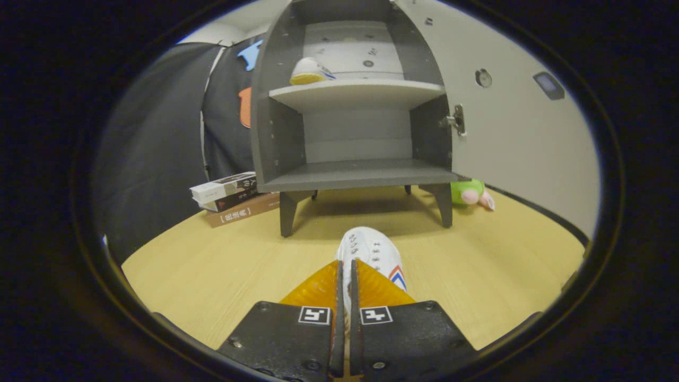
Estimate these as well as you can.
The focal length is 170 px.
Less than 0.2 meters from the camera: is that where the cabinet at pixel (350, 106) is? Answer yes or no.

No

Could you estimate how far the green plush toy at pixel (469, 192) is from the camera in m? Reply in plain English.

Measured from the camera, the green plush toy at pixel (469, 192) is 0.357 meters away.

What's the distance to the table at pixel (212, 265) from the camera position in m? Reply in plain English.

Seen from the camera, the table at pixel (212, 265) lies at a depth of 0.217 meters.

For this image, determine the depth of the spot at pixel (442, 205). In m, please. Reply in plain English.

The depth of the spot at pixel (442, 205) is 0.313 meters.

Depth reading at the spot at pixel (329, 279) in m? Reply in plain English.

The spot at pixel (329, 279) sits 0.115 meters from the camera.

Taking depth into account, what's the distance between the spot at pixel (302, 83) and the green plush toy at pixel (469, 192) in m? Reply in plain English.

The 3D distance between the spot at pixel (302, 83) and the green plush toy at pixel (469, 192) comes to 0.483 meters.

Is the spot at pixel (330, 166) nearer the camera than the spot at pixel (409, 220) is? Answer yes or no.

No

